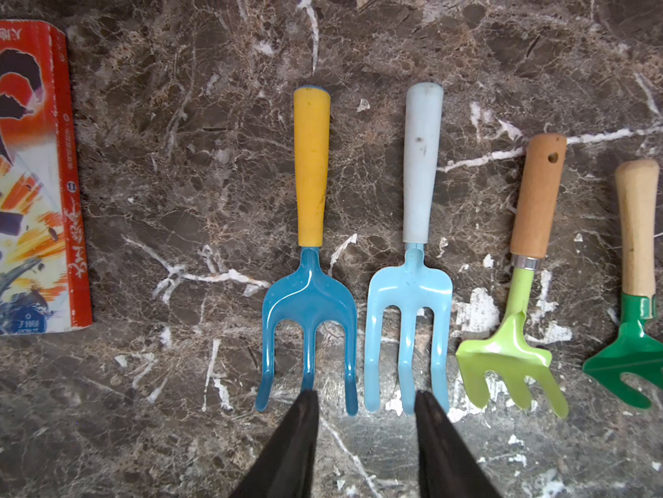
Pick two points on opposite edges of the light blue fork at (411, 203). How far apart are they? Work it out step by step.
Actual span ~ 21.5 cm
Opposite edges: (405, 412), (415, 85)
Span in the image = sqrt((415 - 405)**2 + (412 - 85)**2) = 327 px
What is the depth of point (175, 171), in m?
0.211
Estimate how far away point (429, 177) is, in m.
0.191
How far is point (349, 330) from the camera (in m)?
0.209
